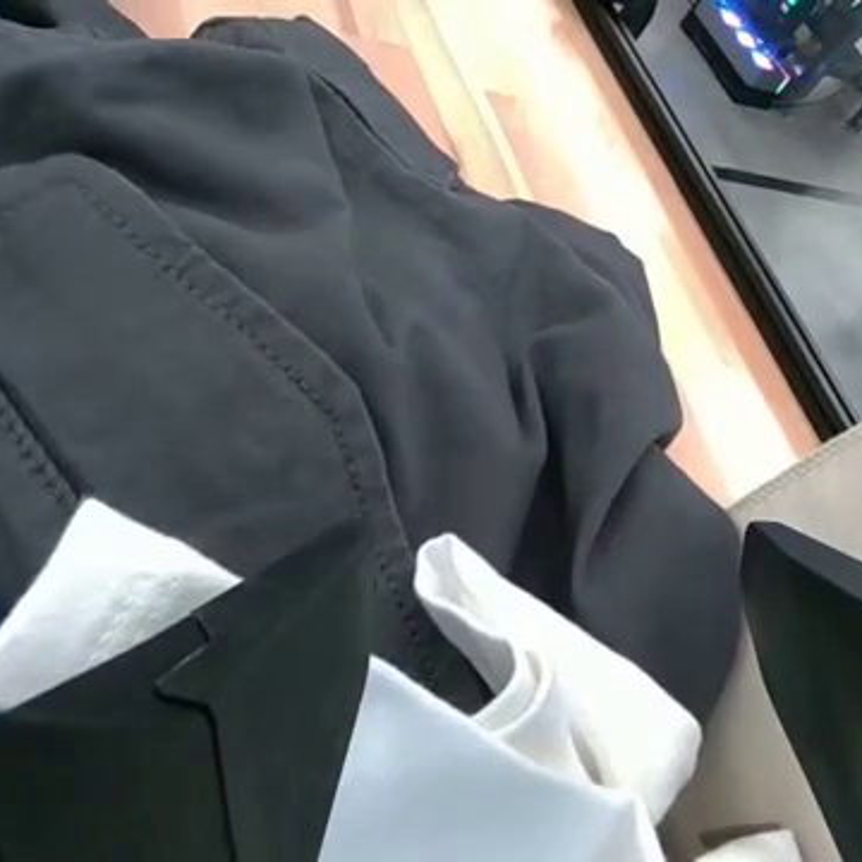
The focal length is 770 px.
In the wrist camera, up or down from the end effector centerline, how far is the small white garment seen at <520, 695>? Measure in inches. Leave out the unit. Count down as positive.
1
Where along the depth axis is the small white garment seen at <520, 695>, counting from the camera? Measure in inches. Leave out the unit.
5
